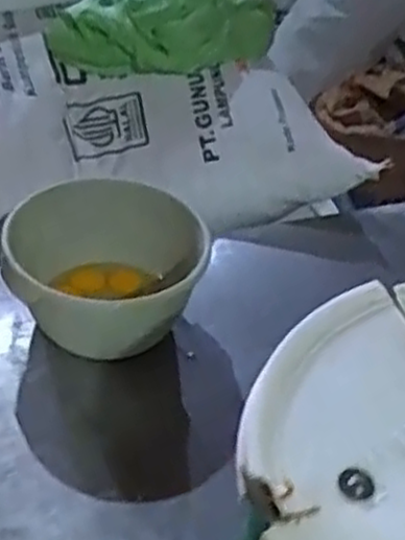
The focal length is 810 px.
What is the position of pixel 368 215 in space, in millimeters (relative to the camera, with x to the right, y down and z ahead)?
(213, -69, 1054)

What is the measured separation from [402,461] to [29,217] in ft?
1.764

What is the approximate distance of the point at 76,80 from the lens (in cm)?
109.4

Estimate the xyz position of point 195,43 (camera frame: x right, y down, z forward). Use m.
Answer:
(-0.009, -0.295, 1.068)

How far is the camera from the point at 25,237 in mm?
838

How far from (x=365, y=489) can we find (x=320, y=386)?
0.193ft

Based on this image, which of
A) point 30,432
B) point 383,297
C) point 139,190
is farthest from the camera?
point 139,190

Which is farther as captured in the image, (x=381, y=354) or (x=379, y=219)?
(x=379, y=219)

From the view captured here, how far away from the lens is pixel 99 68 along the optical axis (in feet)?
3.608

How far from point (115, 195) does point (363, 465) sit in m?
0.520

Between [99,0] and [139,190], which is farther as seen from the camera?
[99,0]

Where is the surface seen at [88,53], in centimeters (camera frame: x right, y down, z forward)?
(-15.3, -28.8, 109.0)

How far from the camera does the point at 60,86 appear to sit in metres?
1.080

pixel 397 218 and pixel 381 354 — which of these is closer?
pixel 381 354

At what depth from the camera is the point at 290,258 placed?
0.972 metres

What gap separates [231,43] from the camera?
3.624 ft

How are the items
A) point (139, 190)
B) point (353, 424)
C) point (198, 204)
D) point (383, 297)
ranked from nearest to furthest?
point (353, 424) < point (383, 297) < point (139, 190) < point (198, 204)

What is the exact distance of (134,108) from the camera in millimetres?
1073

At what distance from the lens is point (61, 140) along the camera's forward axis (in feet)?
3.388

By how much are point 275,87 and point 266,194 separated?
0.144 m

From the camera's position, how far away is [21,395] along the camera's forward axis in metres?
0.761

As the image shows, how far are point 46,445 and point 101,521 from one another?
9.5cm

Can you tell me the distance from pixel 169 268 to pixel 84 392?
0.180 metres
